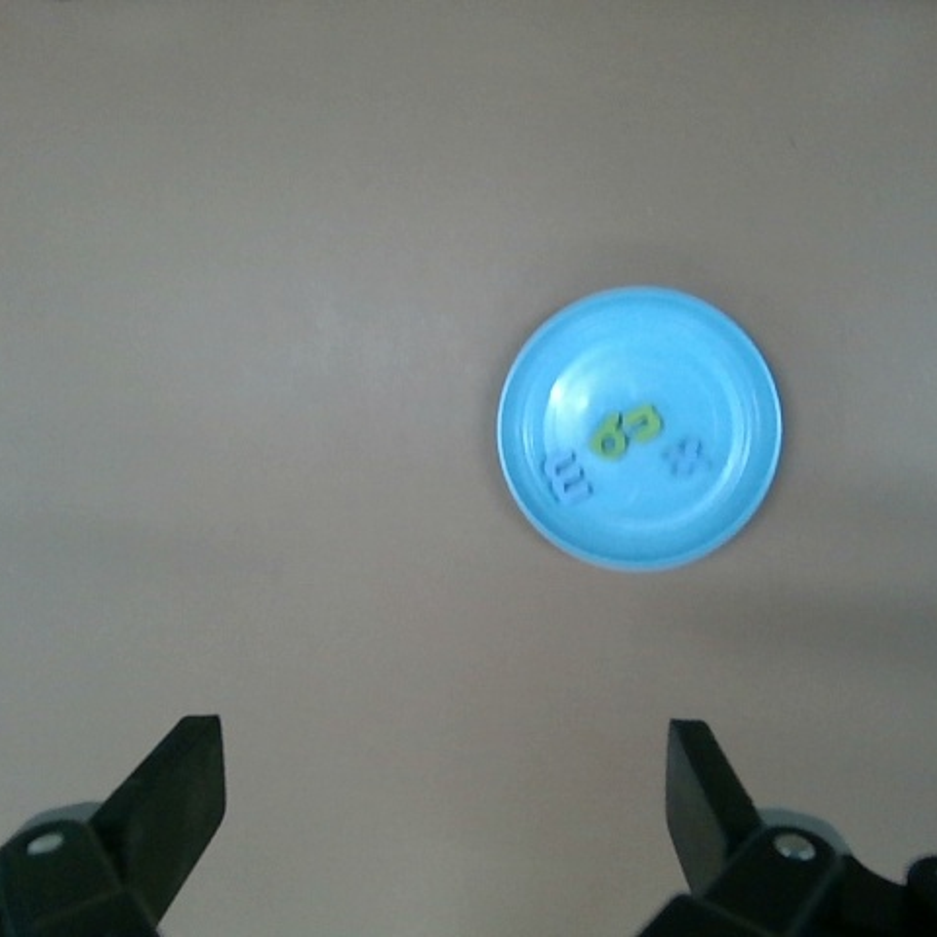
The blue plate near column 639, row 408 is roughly 0.199 metres across.
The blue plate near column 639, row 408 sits 0.556 metres from the camera.
